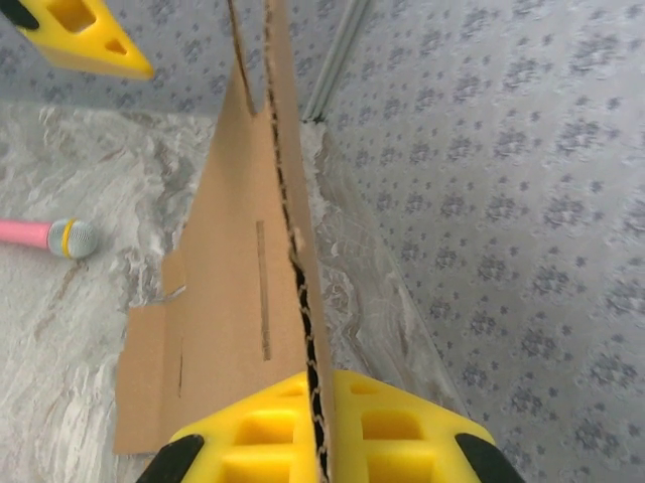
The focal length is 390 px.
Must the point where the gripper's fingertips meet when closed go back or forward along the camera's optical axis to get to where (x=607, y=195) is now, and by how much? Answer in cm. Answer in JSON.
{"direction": "forward", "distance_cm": 33.0}

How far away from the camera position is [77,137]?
641 mm

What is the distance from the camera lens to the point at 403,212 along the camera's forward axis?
0.72 metres

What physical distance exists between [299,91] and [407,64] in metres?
0.29

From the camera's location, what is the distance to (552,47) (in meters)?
0.46

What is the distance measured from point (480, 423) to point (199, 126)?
0.71 metres

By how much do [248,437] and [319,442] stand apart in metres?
0.02

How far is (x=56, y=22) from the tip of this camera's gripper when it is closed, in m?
0.14

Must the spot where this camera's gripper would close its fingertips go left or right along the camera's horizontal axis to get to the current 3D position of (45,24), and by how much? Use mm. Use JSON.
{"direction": "left", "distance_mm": 89}

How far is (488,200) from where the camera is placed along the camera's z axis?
55.7 cm

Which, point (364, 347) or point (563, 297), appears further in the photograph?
point (364, 347)

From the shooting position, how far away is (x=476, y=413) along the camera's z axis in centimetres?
60.5

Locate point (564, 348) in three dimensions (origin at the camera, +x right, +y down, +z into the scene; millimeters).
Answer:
(295, 131, 477)

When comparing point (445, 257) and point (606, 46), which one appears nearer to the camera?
point (606, 46)

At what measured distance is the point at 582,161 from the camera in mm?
443

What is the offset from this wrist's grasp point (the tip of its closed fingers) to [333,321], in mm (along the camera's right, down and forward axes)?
(13, 88, 517)

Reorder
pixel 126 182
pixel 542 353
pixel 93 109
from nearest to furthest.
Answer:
pixel 542 353
pixel 126 182
pixel 93 109

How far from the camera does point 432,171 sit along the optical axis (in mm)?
647

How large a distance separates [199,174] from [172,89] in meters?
0.23

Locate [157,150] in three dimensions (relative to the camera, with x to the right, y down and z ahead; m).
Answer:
(-0.291, -0.161, 0.686)

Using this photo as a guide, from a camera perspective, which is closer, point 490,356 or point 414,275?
point 490,356

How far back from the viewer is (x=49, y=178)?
580 millimetres

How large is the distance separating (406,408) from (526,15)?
0.57m

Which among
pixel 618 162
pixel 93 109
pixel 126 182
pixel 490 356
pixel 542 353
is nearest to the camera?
pixel 618 162

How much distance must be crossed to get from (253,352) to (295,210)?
0.11m

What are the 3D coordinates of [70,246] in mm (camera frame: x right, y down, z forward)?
(-320, 5, 491)

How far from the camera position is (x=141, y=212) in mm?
603
